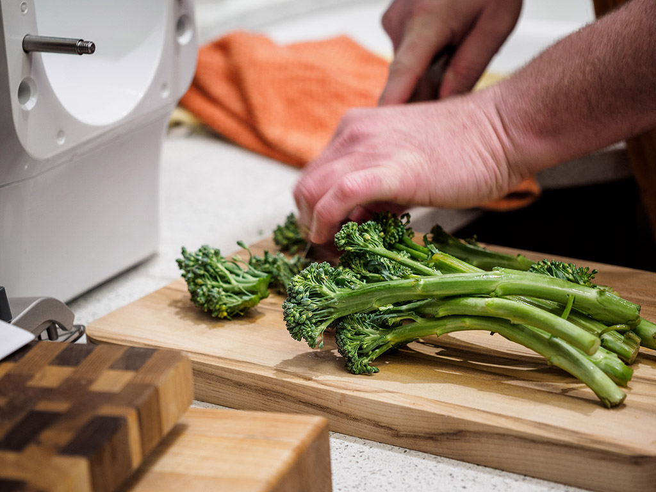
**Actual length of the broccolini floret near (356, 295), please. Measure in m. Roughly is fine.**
About 0.18 meters, I think.

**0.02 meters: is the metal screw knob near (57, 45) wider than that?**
no

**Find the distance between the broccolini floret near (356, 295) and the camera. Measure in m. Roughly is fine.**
Somewhere near 0.55 meters.

